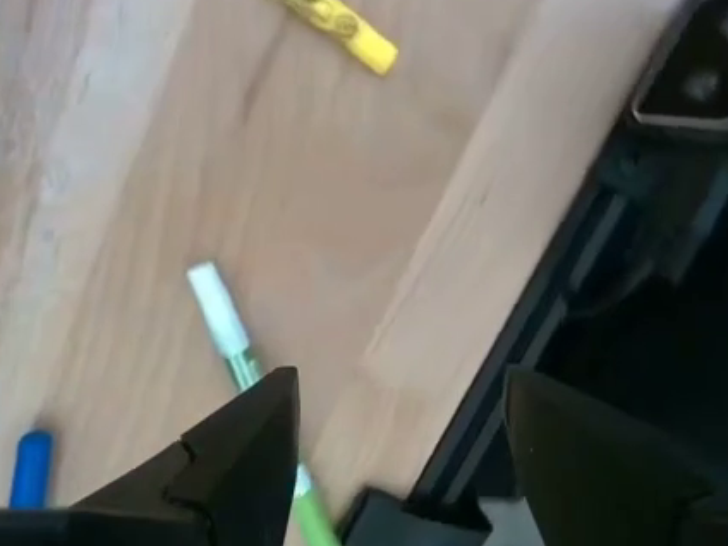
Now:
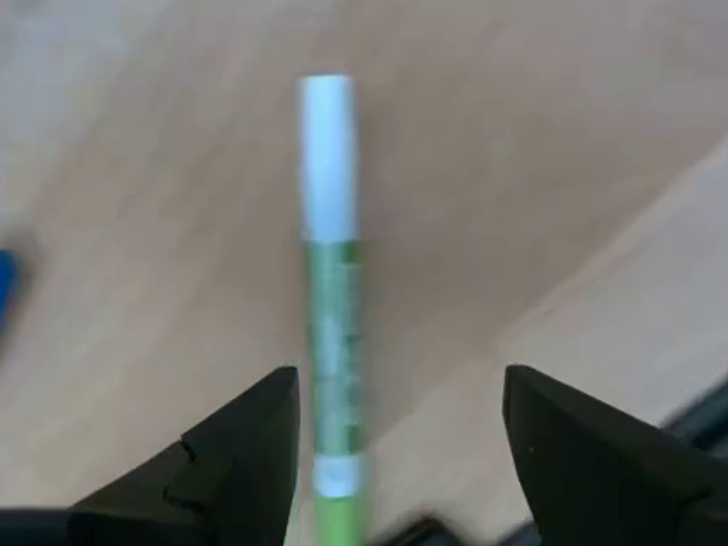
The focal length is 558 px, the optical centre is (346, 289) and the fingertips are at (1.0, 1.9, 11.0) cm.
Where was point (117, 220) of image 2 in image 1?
[101, 390]
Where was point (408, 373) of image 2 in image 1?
[315, 403]
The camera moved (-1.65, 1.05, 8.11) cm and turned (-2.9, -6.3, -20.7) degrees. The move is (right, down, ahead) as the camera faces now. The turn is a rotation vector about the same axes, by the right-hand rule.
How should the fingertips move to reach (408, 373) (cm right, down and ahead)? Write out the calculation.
Match in image 1: (315, 403)
Lens distortion: small
Corrected for the turn = (315, 403) rotated by (2.9, 6.3, 20.7) degrees = (342, 367)
Disparity in x = 342 - 408 = -66 px
Pixels from centre = 342 - 346 = -4 px
Depth = (focal length * move right - pixels from centre * move ahead) / disparity = (558 * (-1.65) - (-4) * 8.11) / (-66) = (-920.7 - (-32.44)) / (-66) = -888.26 / (-66) = 13.5 cm
Right of the camera = (x - centre x) * depth / focal length = (408 - 346) * 13.5 / 558 = 1.5 cm
Down from the camera = (y - centre y) * depth / focal length = (373 - 289) * 13.5 / 558 = 2.0 cm
Offset = (right, down, depth) - fingertips = (1.5, 2.0, 13.5) - (1.0, 1.9, 11.0) = (0.5, 0.1, 2.5) cm
Between the fingers? no
